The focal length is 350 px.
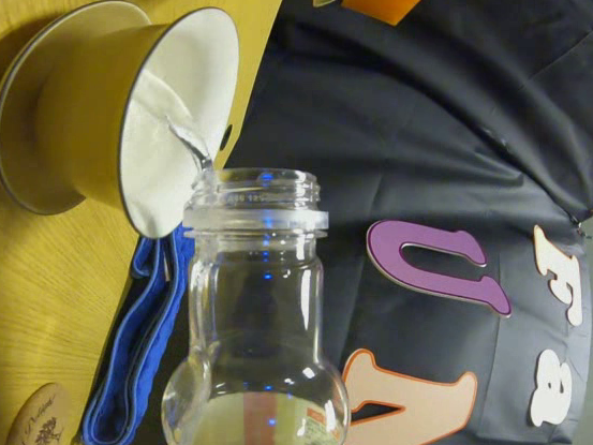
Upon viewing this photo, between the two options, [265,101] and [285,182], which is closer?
[285,182]

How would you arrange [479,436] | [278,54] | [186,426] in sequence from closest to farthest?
[186,426] < [479,436] < [278,54]

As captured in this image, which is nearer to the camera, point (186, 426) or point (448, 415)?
point (186, 426)

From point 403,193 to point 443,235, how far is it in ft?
0.462

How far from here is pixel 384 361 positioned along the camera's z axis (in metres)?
0.551

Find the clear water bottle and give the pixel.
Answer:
(254, 383)

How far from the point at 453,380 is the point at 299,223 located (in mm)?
665

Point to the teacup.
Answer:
(175, 106)

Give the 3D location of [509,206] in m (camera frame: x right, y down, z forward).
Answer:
(0.621, -0.091, 0.857)

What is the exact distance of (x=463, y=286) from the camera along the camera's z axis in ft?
2.163

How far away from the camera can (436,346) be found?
0.594m

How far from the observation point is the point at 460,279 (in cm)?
67.1

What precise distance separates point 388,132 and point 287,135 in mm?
240

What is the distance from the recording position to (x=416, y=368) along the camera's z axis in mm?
559

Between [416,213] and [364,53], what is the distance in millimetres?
437

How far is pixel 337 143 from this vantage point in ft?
2.533

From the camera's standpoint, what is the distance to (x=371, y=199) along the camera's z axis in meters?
0.737

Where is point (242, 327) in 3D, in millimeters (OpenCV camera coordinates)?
(-15, 34, 92)

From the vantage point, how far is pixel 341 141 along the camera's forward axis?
30.47 inches

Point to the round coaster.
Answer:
(35, 434)
